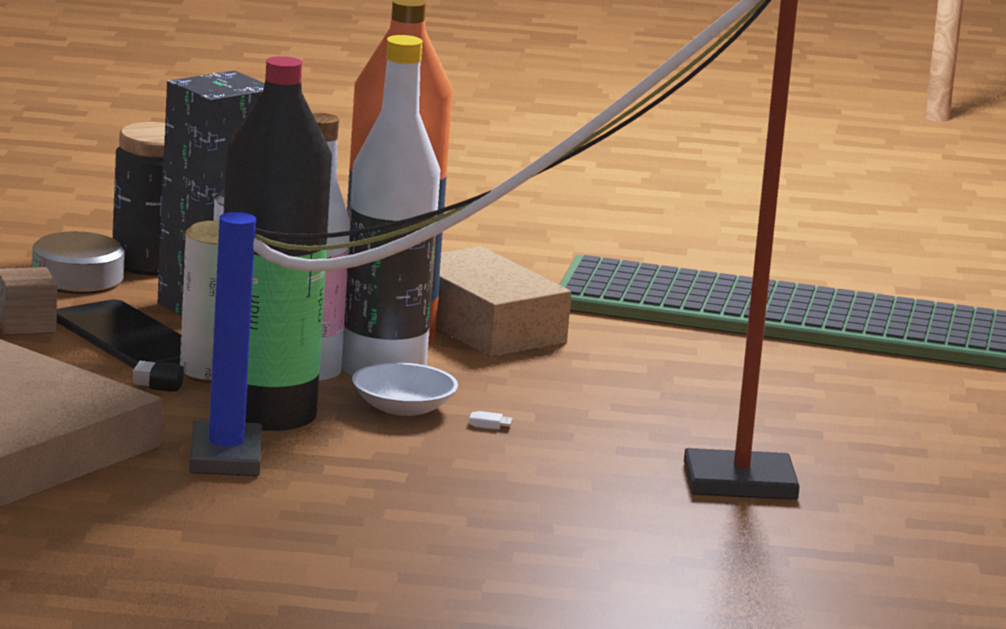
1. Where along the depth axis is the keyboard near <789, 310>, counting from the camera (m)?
3.4 m.
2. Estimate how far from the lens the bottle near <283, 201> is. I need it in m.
3.0 m.
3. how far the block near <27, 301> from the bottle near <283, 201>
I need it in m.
0.3 m.
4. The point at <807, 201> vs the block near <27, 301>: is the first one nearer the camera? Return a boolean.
False
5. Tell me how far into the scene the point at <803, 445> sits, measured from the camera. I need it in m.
3.1 m.
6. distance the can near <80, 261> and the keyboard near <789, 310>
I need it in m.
0.7 m.
